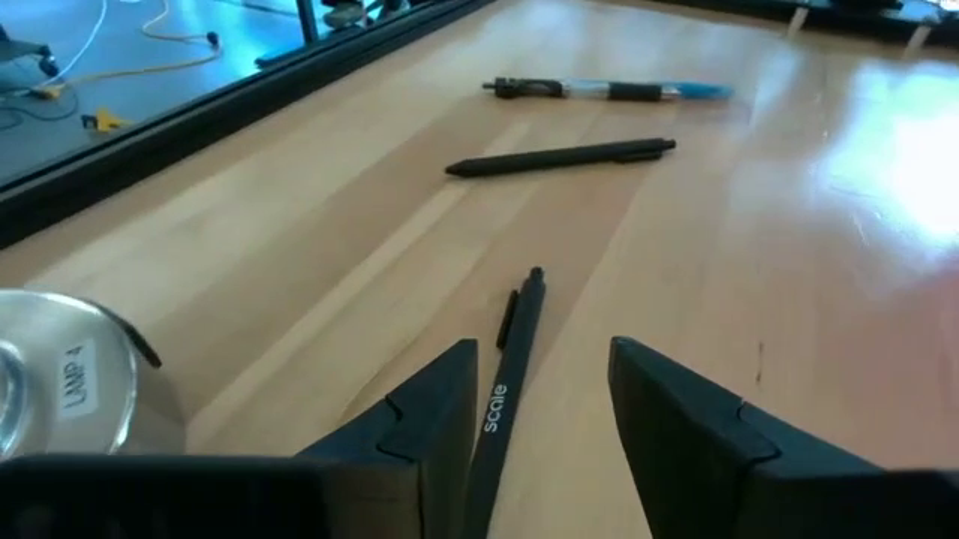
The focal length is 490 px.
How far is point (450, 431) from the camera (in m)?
0.074
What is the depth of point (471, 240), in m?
0.234
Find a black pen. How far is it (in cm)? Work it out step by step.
Pixel: (634, 150)
Edge pixels: (445, 172), (675, 146)
Apparent span = sqrt((675 - 445)**2 + (172 - 146)**2) = 231 px
Real span ~ 14.2 cm
Depth = focal length * real span / apparent span = 490 * 14.2 / 231 = 30.1 cm
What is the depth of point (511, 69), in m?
0.395
